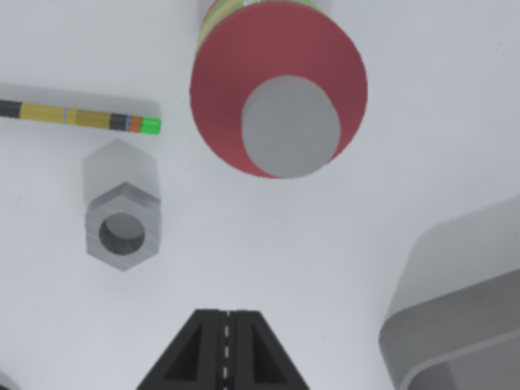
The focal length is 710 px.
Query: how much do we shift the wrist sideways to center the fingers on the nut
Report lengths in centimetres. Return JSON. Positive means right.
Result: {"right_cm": -6.5}
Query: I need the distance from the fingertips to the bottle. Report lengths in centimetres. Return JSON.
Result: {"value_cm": 12.0}
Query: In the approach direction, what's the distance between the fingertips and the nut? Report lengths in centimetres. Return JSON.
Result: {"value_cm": 23.8}
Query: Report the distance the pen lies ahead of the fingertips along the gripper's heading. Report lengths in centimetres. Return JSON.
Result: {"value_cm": 24.1}
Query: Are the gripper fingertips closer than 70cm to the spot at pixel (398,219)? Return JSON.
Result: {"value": true}
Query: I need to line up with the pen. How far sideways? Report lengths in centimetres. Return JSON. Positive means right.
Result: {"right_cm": -8.8}
